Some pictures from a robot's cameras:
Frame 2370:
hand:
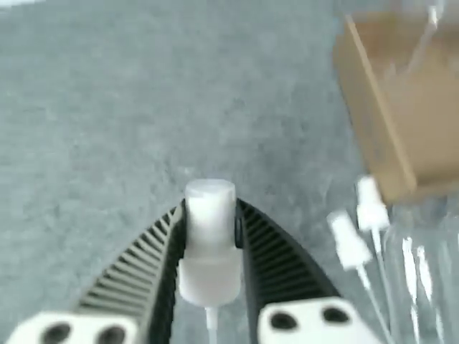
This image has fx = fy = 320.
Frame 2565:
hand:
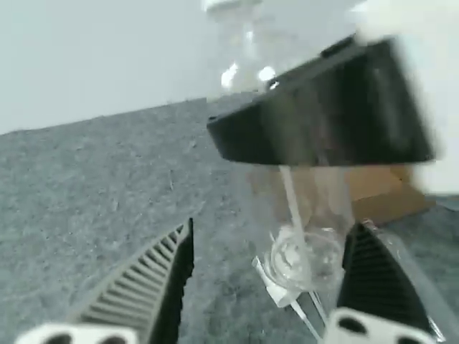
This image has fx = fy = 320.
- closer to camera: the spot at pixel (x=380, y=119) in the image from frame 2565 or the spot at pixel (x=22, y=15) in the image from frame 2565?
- The spot at pixel (x=380, y=119) in the image from frame 2565.
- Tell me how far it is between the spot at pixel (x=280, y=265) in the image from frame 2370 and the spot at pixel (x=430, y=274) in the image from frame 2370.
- Approx. 22.1 cm.
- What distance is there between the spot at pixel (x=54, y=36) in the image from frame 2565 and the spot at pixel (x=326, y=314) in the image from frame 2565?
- Approx. 42.1 cm.
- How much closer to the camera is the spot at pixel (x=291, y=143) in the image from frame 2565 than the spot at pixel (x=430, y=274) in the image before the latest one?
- 18.0 cm.
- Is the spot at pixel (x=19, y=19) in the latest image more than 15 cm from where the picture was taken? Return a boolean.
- True
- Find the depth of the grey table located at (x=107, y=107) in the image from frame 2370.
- Approx. 33.2 cm.
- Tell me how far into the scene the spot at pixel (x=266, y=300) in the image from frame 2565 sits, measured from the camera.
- Approx. 26.2 cm.
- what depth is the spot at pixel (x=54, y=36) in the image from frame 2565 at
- Approx. 39.1 cm.
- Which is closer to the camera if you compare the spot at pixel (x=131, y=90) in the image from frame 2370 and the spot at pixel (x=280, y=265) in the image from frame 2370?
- The spot at pixel (x=280, y=265) in the image from frame 2370.
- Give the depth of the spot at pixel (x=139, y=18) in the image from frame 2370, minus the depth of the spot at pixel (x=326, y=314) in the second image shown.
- 12.8 cm.
